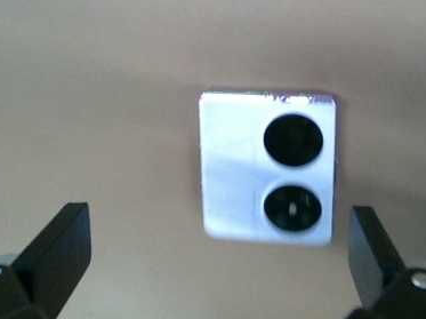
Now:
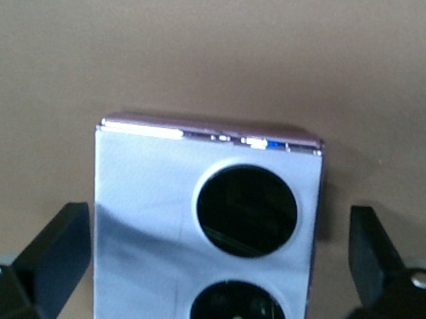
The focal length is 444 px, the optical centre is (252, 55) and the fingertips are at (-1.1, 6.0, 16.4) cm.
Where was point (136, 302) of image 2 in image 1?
[230, 202]
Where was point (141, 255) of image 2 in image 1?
[231, 173]
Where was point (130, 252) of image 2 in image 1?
[224, 171]
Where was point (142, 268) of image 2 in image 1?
[232, 181]
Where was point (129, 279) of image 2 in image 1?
[225, 188]
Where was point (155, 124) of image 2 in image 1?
[235, 93]
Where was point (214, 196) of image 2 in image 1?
[273, 132]
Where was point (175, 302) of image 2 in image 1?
[254, 199]
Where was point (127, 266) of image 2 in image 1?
[223, 181]
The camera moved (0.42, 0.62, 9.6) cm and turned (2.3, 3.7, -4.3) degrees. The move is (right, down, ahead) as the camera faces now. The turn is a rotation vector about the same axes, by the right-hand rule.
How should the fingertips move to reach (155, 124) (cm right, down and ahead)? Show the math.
Same point in image 1: (235, 93)
Lens distortion: small
Without the rotation = (235, 93) rotated by (-2.3, -3.7, 4.3) degrees = (203, 109)
Shift in x = 203 - 155 = 48 px
Pixels from centre = 203 - 252 = -49 px
Depth = (focal length × move right - pixels from centre × move ahead) / shift = (444 × 0.42 - (-49) × 9.6) / 48 = (186.48 - (-470.4)) / 48 = 656.88 / 48 = 13.7 cm
Right of the camera = (x - centre x) × depth / focal length = (155 - 252) × 13.7 / 444 = -3.0 cm
Down from the camera = (y - centre y) × depth / focal length = (124 - 55) × 13.7 / 444 = 2.1 cm
Offset = (right, down, depth) - fingertips = (-3.0, 2.1, 13.7) - (-1.1, 6.0, 16.4) = (-1.9, -3.9, -2.7) cm
Would the fingertips close on that exact spot? no
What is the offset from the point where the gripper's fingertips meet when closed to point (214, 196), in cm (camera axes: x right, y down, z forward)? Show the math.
Same point in image 1: (273, 132)
Lens distortion: small
Without the rotation = (273, 132) rotated by (-2.3, -3.7, 4.3) degrees = (238, 151)
Shift in y = 151 - 196 = -45 px
Pixels from centre = 151 - 55 = 96 px
Depth = (focal length × move down - pixels from centre × move ahead) / shift = (444 × 0.62 - 96 × 9.6) / (-45) = (275.28 - 921.6) / (-45) = -646.32 / (-45) = 14.4 cm
Right of the camera = (x - centre x) × depth / focal length = (214 - 252) × 14.4 / 444 = -1.2 cm
Down from the camera = (y - centre y) × depth / focal length = (196 - 55) × 14.4 / 444 = 4.6 cm
Offset = (right, down, depth) - fingertips = (-1.2, 4.6, 14.4) - (-1.1, 6.0, 16.4) = (-0.1, -1.4, -2.0) cm
Would the fingertips close on that exact spot? maybe
